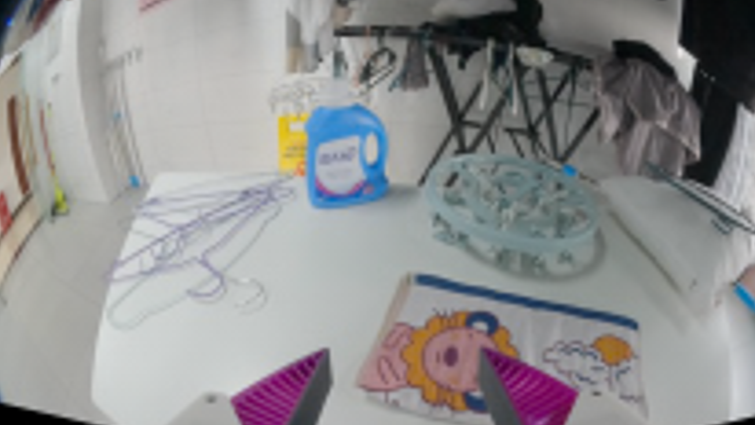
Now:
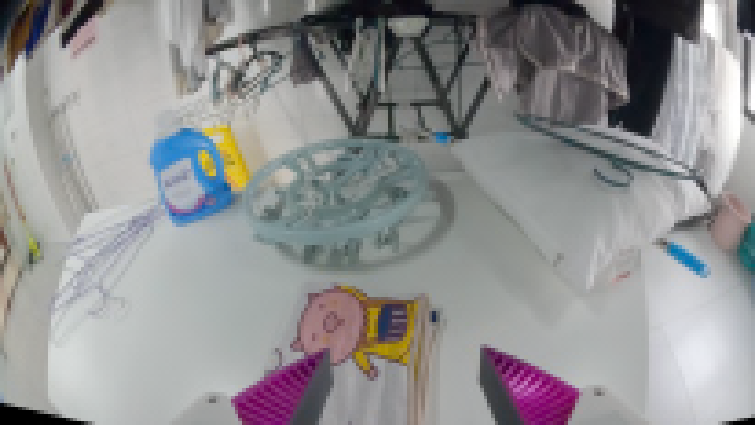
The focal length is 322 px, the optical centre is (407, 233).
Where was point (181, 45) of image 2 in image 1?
[303, 20]
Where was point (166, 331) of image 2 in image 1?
[345, 327]
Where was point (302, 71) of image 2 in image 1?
[417, 78]
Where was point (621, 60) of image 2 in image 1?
[697, 122]
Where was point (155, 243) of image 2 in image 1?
[291, 222]
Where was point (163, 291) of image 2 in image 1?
[324, 278]
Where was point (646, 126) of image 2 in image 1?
[709, 181]
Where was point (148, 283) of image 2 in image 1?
[295, 267]
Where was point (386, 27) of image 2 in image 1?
[515, 54]
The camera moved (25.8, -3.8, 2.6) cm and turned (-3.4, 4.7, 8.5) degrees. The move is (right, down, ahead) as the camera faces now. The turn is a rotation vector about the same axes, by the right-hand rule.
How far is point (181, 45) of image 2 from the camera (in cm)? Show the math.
Match in image 1: (303, 20)
Lens distortion: too large to triangulate
Depth by eye ≈ 70.2 cm
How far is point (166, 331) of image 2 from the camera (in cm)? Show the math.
Match in image 1: (345, 327)
Lens distortion: too large to triangulate
Depth by eye ≈ 34.7 cm
